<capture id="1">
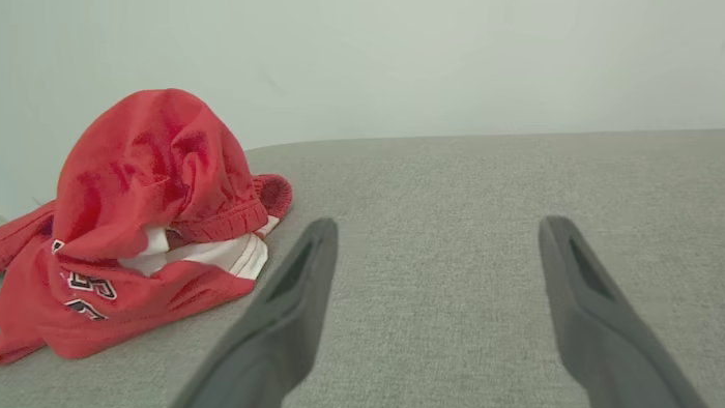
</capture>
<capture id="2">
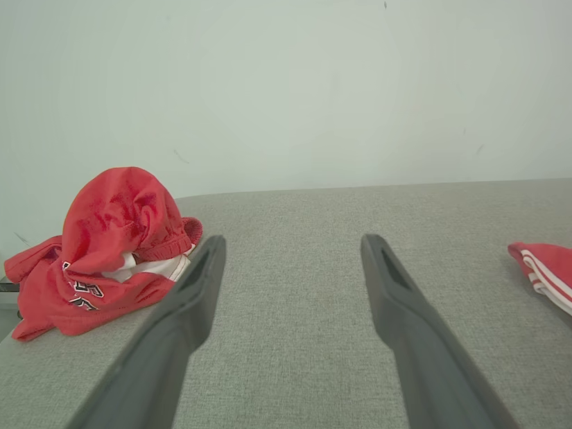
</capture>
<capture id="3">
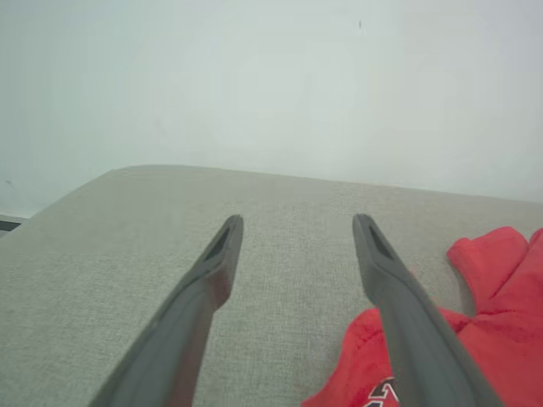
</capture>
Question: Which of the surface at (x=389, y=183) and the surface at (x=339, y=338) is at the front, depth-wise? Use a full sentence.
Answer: Comparing the surface at (x=389, y=183) with the surface at (x=339, y=338), the nearer to the camera is the surface at (x=339, y=338).

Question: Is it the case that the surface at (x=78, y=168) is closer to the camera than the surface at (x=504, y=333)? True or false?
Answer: False.

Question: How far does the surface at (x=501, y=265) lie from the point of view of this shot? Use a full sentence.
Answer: Measured from the camera, the surface at (x=501, y=265) is 23.5 cm away.

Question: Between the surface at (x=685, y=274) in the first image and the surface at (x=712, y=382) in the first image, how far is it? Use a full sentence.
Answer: The actual distance between the surface at (x=712, y=382) in the first image and the surface at (x=685, y=274) in the first image is close to 6.9 cm.

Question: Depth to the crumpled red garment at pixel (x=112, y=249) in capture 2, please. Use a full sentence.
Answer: As far as I can tell, the crumpled red garment at pixel (x=112, y=249) in capture 2 is 27.4 cm from the camera.

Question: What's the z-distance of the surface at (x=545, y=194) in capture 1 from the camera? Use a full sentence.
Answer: The camera sees the surface at (x=545, y=194) in capture 1 at a depth of 34.5 cm.

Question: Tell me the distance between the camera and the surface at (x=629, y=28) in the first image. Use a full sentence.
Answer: From the lens, the surface at (x=629, y=28) in the first image is about 54.7 cm away.

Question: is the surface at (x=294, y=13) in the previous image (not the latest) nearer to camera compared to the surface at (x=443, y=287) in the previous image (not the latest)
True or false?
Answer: False.

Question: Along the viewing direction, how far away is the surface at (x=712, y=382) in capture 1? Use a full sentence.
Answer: The distance from the camera to the surface at (x=712, y=382) in capture 1 is 19.8 cm.

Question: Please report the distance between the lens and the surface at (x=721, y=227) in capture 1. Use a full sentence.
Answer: The depth at the surface at (x=721, y=227) in capture 1 is 27.7 cm.

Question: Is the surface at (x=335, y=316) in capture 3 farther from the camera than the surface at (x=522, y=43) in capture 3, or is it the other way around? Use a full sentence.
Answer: Comparing the surface at (x=335, y=316) in capture 3 with the surface at (x=522, y=43) in capture 3, the object at greater depth is the surface at (x=522, y=43) in capture 3.

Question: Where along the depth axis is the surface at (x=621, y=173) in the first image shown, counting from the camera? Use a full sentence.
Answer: The surface at (x=621, y=173) in the first image shown sits 35.5 cm from the camera.

